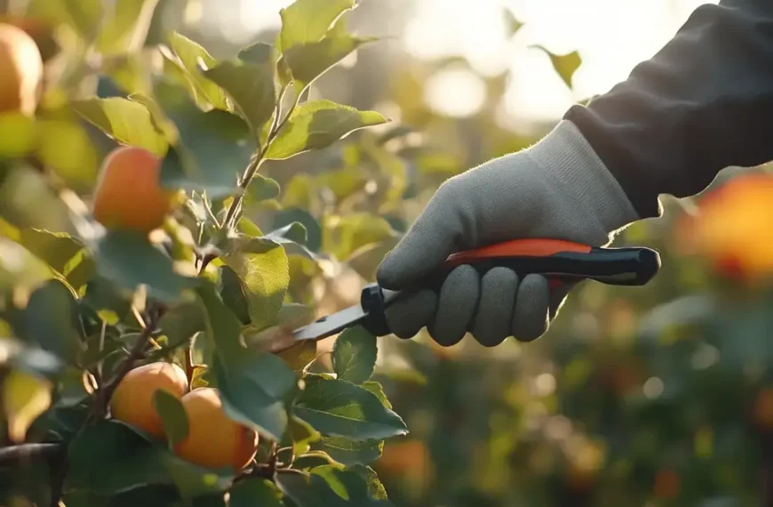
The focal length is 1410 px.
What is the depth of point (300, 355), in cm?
63.9
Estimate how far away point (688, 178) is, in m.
0.847
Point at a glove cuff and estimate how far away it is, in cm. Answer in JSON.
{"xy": [584, 176], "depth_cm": 82.5}
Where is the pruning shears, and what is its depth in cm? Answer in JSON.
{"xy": [512, 258], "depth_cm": 75.3}
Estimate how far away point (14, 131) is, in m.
0.472
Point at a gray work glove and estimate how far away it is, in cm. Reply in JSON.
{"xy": [498, 216], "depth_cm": 77.6}
